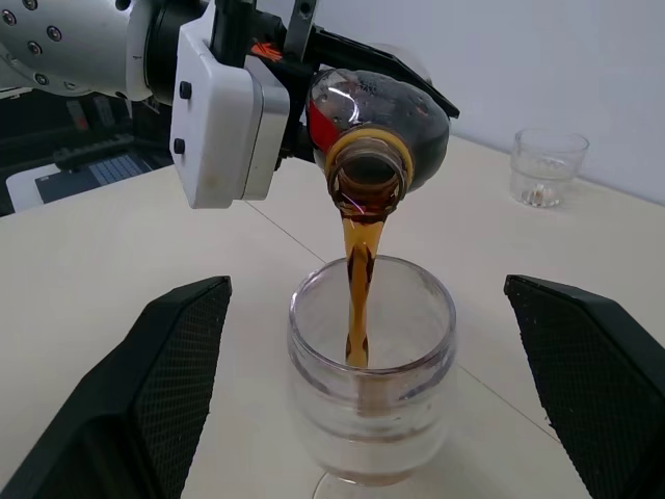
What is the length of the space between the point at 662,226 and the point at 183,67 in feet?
1.814

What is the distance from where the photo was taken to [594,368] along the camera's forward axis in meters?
0.069

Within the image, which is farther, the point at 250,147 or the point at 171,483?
the point at 250,147

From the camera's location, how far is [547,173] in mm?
486

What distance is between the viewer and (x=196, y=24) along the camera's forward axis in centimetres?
14.4

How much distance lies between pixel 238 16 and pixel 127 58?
71mm

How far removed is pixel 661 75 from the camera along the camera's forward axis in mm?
451

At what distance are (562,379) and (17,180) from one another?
1.050 m

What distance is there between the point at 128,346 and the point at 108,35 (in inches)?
5.98

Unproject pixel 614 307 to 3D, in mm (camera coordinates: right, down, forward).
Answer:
(52, 11, 73)

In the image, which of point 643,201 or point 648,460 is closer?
point 648,460

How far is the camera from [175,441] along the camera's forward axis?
0.223 ft

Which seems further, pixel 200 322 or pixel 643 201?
pixel 643 201

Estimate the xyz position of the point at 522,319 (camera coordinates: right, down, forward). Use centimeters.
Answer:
(4.6, 1.7, 9.6)

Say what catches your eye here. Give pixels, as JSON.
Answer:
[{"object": "wine glass", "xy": [371, 400]}, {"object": "bottle", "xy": [378, 119]}]

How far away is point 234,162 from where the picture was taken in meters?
0.134

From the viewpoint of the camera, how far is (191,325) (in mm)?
77

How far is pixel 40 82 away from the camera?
0.603 ft
